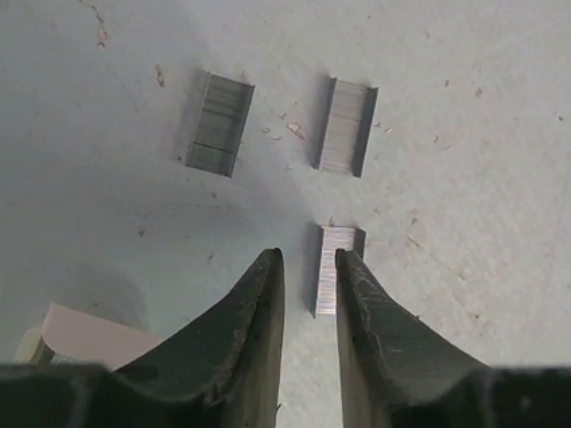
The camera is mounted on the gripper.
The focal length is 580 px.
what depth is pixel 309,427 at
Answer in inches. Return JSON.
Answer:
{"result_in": 6.9}
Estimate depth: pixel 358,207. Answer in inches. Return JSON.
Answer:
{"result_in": 6.6}
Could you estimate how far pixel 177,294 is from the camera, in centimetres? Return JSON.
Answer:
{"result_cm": 16.4}
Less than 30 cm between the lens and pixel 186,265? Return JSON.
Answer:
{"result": true}
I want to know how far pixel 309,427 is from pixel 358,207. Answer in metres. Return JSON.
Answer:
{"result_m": 0.068}
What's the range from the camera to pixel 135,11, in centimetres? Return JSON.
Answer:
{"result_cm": 15.2}
